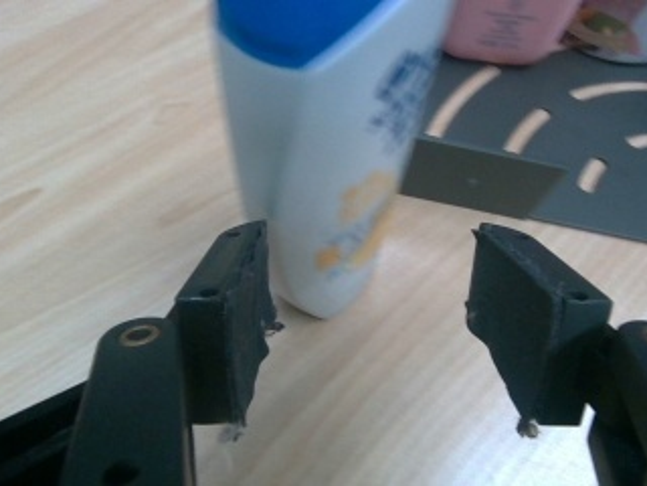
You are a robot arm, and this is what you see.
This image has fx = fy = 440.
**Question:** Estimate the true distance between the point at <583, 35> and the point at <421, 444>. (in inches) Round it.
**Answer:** ~10in.

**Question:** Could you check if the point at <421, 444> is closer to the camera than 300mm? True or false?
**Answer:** True.

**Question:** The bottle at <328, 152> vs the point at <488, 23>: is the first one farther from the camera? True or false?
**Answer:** False.

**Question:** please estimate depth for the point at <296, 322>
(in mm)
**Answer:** ~183mm.

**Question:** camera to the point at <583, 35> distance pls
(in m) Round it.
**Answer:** ~0.25m.

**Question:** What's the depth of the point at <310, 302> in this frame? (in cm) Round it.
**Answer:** ~17cm.

